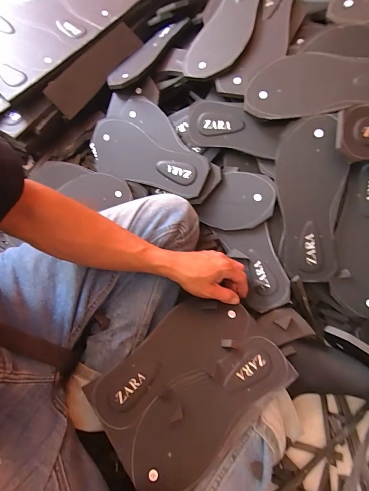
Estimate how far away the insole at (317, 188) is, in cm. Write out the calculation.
Endpoints: (313, 116), (313, 282)
True size ~ 25.8 cm
Size in pixels = 282 - 116 = 166 px
Focal length ~ 280 px
Distance = focal length * true size / size in pixels = 280 * 25.8 / 166 = 43.5 cm
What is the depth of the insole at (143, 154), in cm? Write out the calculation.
Endpoints: (91, 139), (207, 175)
True size ~ 23.3 cm
Size in pixels = sqrt((207 - 91)**2 + (175 - 139)**2) = 121 px
Distance = focal length * true size / size in pixels = 280 * 23.3 / 121 = 53.9 cm
